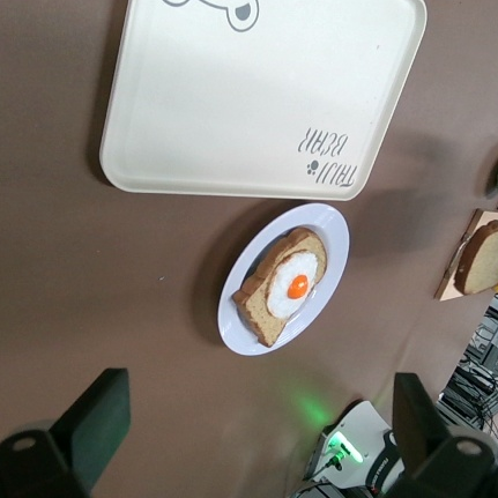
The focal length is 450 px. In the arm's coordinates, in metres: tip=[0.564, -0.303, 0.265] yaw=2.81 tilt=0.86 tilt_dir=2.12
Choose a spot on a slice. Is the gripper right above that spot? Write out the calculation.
Slice: at (252, 296)
Going straight down, the gripper lands at: (34, 163)
Offset right in the picture ≈ 0.159 m
Offset up in the picture ≈ -0.207 m
Picture right, in the arm's axes = (cos(yaw), sin(yaw)) = (cos(2.81), sin(2.81)) = (-0.946, 0.326)
Picture up, in the arm's axes = (-sin(yaw), cos(yaw)) = (-0.326, -0.946)
Move = offset right × picture right + offset up × picture up = 0.159 × (-0.946, 0.326) + (-0.207) × (-0.326, -0.946) = (-0.083, 0.248) m
Goal = tip + move = (0.564, -0.303) + (-0.083, 0.248) = (0.481, -0.055) m
Length of the move = √((-0.083)² + 0.248²) = 0.262 m
Lined up (within 0.02 m)? 0.262 ≥ 0.02, so no
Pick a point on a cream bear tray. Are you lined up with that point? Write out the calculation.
Cream bear tray: at (267, 53)
Going straight down, the gripper lands at: (34, 163)
Offset right in the picture ≈ 0.226 m
Offset up in the picture ≈ 0.041 m
Picture right, in the arm's axes = (cos(yaw), sin(yaw)) = (cos(2.81), sin(2.81)) = (-0.946, 0.326)
Picture up, in the arm's axes = (-sin(yaw), cos(yaw)) = (-0.326, -0.946)
Move = offset right × picture right + offset up × picture up = 0.226 × (-0.946, 0.326) + 0.041 × (-0.326, -0.946) = (-0.227, 0.035) m
Goal = tip + move = (0.564, -0.303) + (-0.227, 0.035) = (0.337, -0.268) m
Length of the move = √((-0.227)² + 0.035²) = 0.230 m
Lined up (within 0.02 m)? 0.230 ≥ 0.02, so no
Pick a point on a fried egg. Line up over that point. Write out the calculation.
Fried egg: at (292, 281)
Going straight down, the gripper lands at: (34, 163)
Offset right in the picture ≈ 0.215 m
Offset up in the picture ≈ -0.214 m
Picture right, in the arm's axes = (cos(yaw), sin(yaw)) = (cos(2.81), sin(2.81)) = (-0.946, 0.326)
Picture up, in the arm's axes = (-sin(yaw), cos(yaw)) = (-0.326, -0.946)
Move = offset right × picture right + offset up × picture up = 0.215 × (-0.946, 0.326) + (-0.214) × (-0.326, -0.946) = (-0.134, 0.273) m
Goal = tip + move = (0.564, -0.303) + (-0.134, 0.273) = (0.430, -0.030) m
Length of the move = √((-0.134)² + 0.273²) = 0.304 m
Lined up to begin with (within 0.02 m)? 0.304 ≥ 0.02, so no
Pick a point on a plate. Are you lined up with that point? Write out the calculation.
Plate: at (324, 220)
Going straight down, the gripper lands at: (34, 163)
Offset right in the picture ≈ 0.290 m
Offset up in the picture ≈ -0.170 m
Picture right, in the arm's axes = (cos(yaw), sin(yaw)) = (cos(2.81), sin(2.81)) = (-0.946, 0.326)
Picture up, in the arm's axes = (-sin(yaw), cos(yaw)) = (-0.326, -0.946)
Move = offset right × picture right + offset up × picture up = 0.290 × (-0.946, 0.326) + (-0.170) × (-0.326, -0.946) = (-0.219, 0.255) m
Goal = tip + move = (0.564, -0.303) + (-0.219, 0.255) = (0.345, -0.048) m
Length of the move = √((-0.219)² + 0.255²) = 0.336 m
Lined up (within 0.02 m)? 0.336 ≥ 0.02, so no
